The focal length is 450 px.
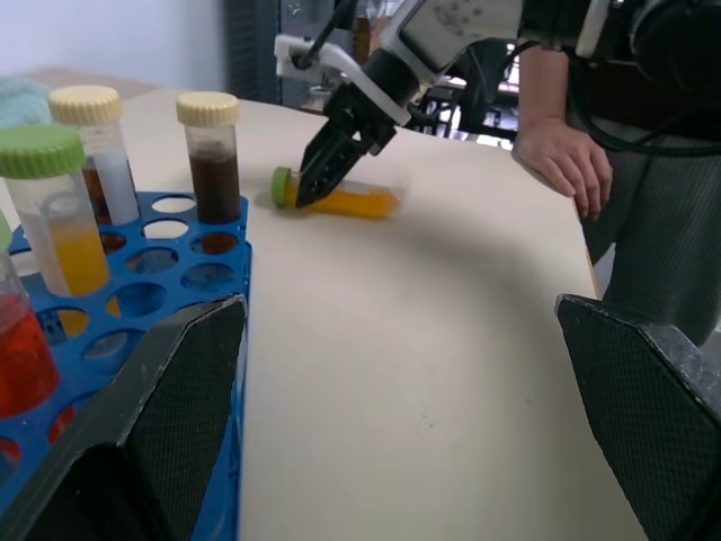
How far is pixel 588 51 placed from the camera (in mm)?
284

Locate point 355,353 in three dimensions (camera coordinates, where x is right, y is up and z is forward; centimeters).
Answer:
(-0.4, -4.7, 25.9)

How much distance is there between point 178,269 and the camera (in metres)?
0.240

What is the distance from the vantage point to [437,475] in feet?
0.659

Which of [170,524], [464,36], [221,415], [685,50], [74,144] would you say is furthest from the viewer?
[464,36]

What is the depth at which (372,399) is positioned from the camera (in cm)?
23.3

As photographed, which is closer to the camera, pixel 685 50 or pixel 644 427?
pixel 644 427

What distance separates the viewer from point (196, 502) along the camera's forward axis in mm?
73

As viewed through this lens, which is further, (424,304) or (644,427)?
(424,304)

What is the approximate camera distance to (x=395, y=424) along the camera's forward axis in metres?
0.221

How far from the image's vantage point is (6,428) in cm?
15.6

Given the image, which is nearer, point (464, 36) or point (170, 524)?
point (170, 524)

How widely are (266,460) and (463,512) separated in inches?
3.48

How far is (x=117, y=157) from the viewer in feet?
0.831

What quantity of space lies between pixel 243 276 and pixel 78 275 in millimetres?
78

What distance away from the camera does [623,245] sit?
2.344 feet

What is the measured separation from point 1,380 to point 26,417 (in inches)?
0.68

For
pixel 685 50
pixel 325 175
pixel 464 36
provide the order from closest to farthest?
pixel 685 50, pixel 464 36, pixel 325 175

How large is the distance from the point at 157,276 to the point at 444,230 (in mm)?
245

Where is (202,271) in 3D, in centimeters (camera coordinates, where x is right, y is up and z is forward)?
(-8.9, 0.0, 24.8)

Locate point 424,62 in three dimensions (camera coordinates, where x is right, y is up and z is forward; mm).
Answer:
(48, 163, 344)

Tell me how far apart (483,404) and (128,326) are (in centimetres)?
18.1

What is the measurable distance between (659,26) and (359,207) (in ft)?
0.779
